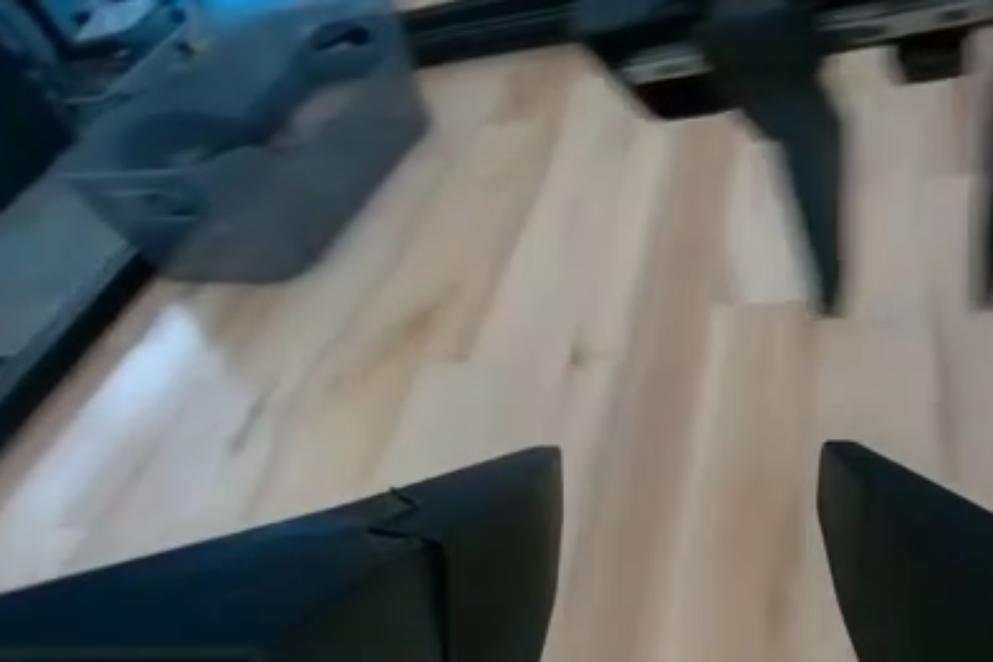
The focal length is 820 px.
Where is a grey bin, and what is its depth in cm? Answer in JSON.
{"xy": [231, 168], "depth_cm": 41.8}
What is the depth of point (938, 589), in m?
0.073
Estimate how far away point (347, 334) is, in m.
0.413
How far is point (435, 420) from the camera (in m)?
0.353
